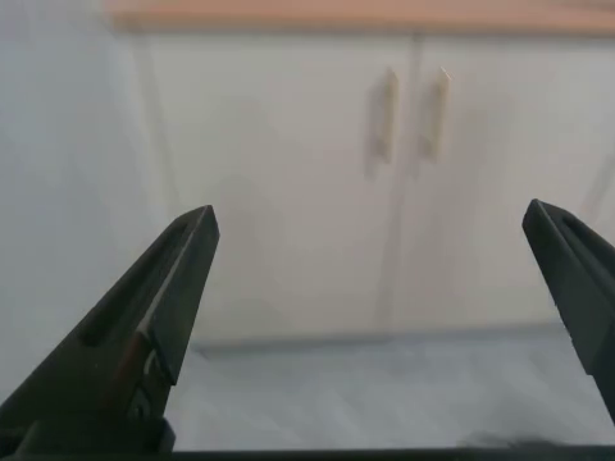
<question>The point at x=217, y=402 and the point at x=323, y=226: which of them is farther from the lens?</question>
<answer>the point at x=217, y=402</answer>
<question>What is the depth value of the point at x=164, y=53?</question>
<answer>about 60.4 cm</answer>
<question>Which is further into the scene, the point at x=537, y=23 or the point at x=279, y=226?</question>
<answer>the point at x=279, y=226</answer>
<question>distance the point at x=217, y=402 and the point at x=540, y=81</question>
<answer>about 89.3 cm</answer>
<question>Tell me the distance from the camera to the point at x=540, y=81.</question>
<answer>about 66.0 cm</answer>
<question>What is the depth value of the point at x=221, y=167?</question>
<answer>about 70.3 cm</answer>
